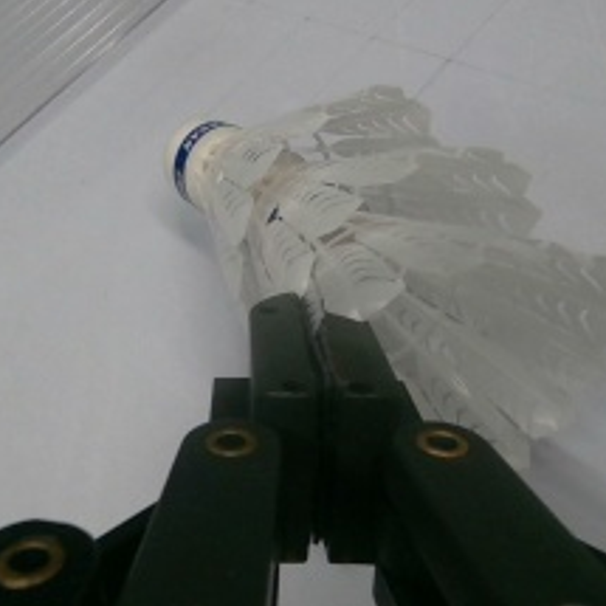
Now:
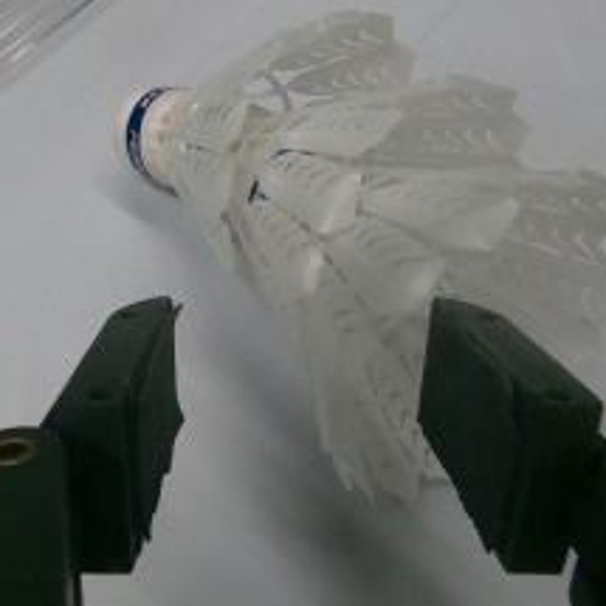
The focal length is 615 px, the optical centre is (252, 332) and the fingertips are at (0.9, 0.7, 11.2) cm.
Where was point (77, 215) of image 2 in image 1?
[130, 230]
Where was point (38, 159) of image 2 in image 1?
[98, 173]
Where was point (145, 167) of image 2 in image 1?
[186, 192]
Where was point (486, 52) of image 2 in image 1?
[526, 57]
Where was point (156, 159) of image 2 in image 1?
[197, 185]
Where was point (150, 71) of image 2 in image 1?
[202, 84]
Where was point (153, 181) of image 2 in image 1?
[192, 204]
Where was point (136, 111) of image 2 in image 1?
[186, 141]
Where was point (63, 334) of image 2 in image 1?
[118, 338]
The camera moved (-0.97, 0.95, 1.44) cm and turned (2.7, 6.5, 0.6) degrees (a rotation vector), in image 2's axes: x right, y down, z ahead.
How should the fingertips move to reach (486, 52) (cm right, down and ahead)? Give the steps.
Same point in image 1: (526, 57)
Lens distortion: small
With the camera's turn undone = (526, 57) rotated by (-2.7, -6.5, -0.6) degrees = (439, 99)
Disparity in x = 439 - 486 = -47 px
Pixels from centre = 439 - 252 = 187 px
Depth = (focal length · move right - pixels from centre · move ahead) / disparity = (615 · (-0.97) - 187 · 1.44) / (-47) = (-596.55 - 269.28) / (-47) = -865.83 / (-47) = 18.4 cm
Right of the camera ≈ 7.1 cm
Down from the camera ≈ -8.5 cm
Offset = (right, down, depth) - fingertips = (7.1, -8.5, 18.4) - (0.9, 0.7, 11.2) = (6.2, -9.2, 7.2) cm
Would closing now pinch that exact spot? no
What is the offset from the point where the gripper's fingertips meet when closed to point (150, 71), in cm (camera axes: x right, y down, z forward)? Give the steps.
Same point in image 1: (202, 84)
Lens distortion: small
With the camera's turn undone = (202, 84) rotated by (-2.7, -6.5, -0.6) degrees = (130, 114)
Disparity in y = 114 - 71 = 43 px
Pixels from centre = 114 - 332 = -218 px
Depth = (focal length · move down - pixels from centre · move ahead) / disparity = (615 · 0.95 - (-218) · 1.44) / 43 = (584.25 - (-313.92)) / 43 = 898.17 / 43 = 20.9 cm
Right of the camera = (x - centre x) · depth / focal length = (150 - 252) · 20.9 / 615 = -3.5 cm
Down from the camera = (y - centre y) · depth / focal length = (71 - 332) · 20.9 / 615 = -8.9 cm
Offset = (right, down, depth) - fingertips = (-3.5, -8.9, 20.9) - (0.9, 0.7, 11.2) = (-4.4, -9.6, 9.7) cm
Would closing now pinch that exact spot? no
